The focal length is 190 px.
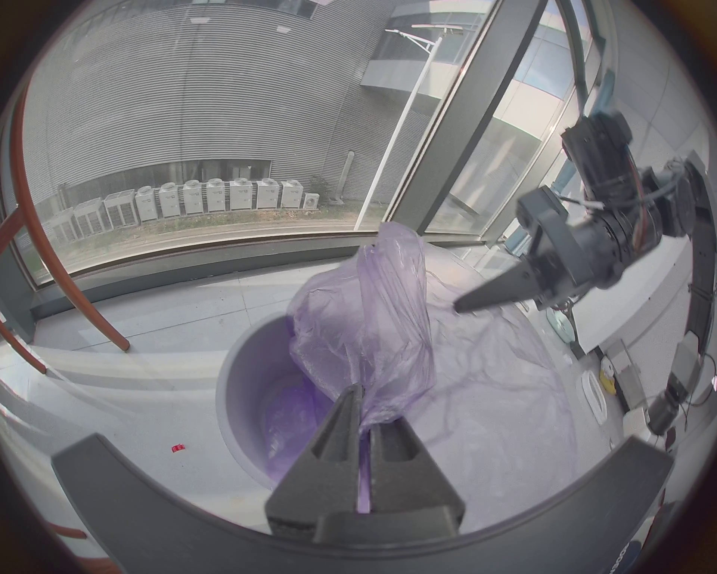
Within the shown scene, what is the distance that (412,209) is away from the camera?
0.73 m

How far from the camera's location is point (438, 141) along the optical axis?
569mm

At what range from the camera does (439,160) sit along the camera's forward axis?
590 millimetres

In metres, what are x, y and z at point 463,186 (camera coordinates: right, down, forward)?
(0.579, -0.565, 0.952)

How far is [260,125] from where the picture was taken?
0.34 meters

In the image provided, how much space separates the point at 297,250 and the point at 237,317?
27.9 cm

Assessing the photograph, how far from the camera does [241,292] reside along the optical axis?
1.588ft

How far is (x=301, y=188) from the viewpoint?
53.4 centimetres

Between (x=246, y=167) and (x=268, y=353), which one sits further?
(x=246, y=167)

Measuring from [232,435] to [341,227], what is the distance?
0.72 meters

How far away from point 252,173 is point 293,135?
14.4 cm

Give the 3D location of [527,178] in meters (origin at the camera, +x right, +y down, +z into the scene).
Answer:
(1.529, -0.992, 1.308)

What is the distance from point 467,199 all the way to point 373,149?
83.1cm

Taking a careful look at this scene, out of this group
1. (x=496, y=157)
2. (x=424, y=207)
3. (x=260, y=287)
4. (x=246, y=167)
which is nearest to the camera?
(x=246, y=167)

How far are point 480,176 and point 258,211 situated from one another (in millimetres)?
1186

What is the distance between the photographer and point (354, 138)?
0.49 m

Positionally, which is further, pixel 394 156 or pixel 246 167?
pixel 394 156

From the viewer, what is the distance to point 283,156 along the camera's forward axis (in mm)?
432

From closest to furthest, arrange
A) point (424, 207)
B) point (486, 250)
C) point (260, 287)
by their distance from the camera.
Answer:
point (260, 287)
point (424, 207)
point (486, 250)

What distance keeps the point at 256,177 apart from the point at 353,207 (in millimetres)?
365

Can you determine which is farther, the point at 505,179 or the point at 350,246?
the point at 505,179

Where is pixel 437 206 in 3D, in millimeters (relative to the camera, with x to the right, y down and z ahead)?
(295, -309, 687)

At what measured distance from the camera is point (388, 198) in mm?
757
